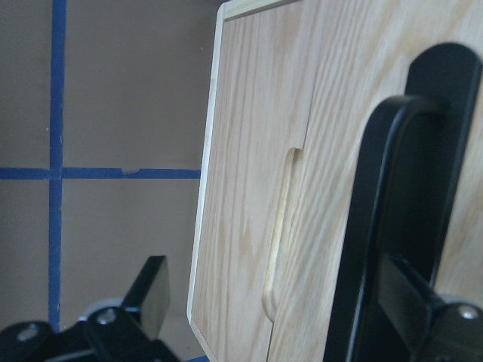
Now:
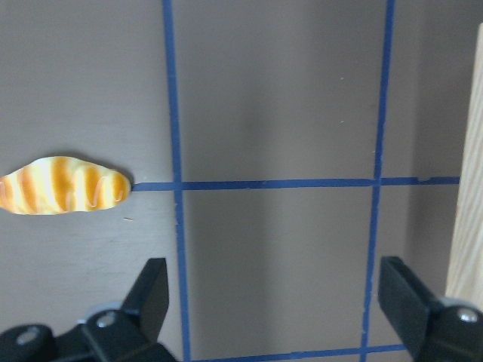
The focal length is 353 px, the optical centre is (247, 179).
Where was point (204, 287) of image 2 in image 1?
out of view
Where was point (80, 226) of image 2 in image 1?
out of view
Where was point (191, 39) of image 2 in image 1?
out of view
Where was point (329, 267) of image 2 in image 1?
out of view
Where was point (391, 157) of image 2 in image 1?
[76, 139]
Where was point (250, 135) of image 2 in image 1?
out of view
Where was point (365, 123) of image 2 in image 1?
[27, 85]
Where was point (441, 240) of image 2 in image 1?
[160, 249]
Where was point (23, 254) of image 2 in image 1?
out of view
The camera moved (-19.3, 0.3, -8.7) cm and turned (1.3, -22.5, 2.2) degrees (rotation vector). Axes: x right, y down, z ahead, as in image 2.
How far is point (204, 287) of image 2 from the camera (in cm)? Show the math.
In image 1: out of view, so can't triangulate
Depth ≈ 43.7 cm
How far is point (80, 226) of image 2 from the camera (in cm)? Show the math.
In image 1: out of view, so can't triangulate
Depth ≈ 40.1 cm
